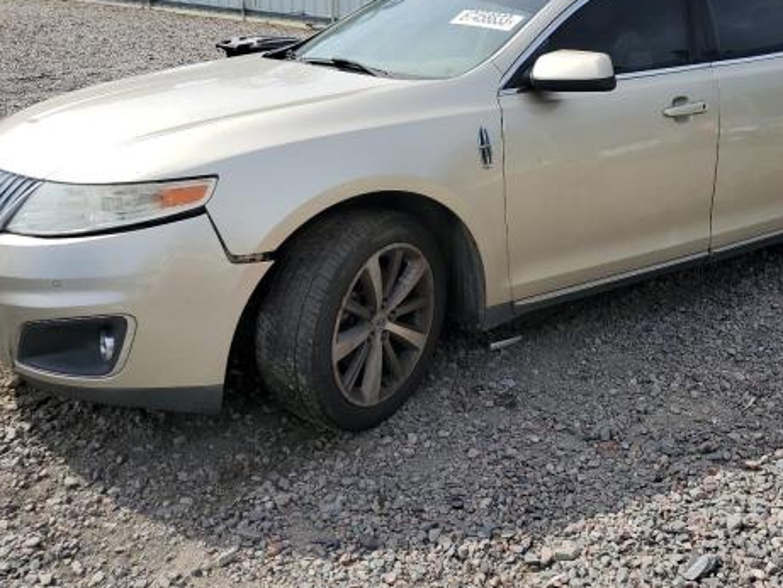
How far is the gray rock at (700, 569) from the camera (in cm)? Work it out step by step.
Edges: (684, 578), (718, 556)
Actual span ≈ 11.5 cm
Span in the image = √((718 − 684)² + (578 − 556)²) = 40 px
Focal length ≈ 920 px
Distance from the camera = focal length × actual span ÷ span in the image = 920 × 11.5 ÷ 40 = 264.5 cm
